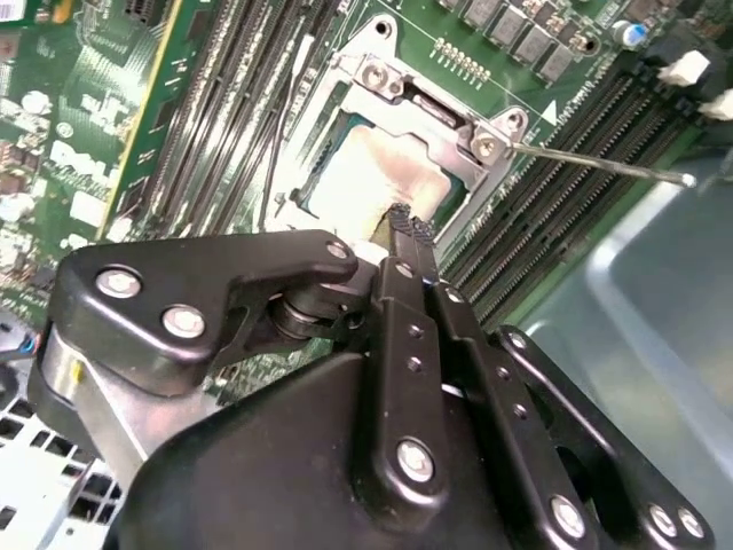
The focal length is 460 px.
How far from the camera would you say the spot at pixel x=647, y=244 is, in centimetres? 17.1 centimetres.
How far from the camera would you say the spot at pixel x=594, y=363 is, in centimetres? 16.5 centimetres.
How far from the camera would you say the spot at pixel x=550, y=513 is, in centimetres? 6.4 centimetres.
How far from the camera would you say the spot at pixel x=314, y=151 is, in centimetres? 16.4 centimetres.
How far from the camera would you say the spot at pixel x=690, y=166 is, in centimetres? 16.8 centimetres.
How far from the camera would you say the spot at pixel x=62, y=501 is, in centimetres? 22.0 centimetres.
